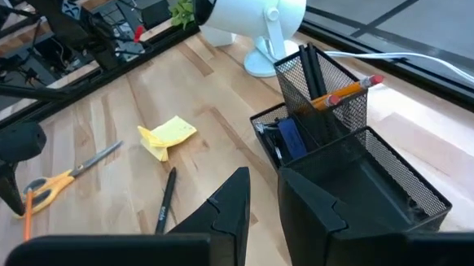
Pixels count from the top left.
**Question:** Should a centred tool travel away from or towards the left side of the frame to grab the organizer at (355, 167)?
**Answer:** away from

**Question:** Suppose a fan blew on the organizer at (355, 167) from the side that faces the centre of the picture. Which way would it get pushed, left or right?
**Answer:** right

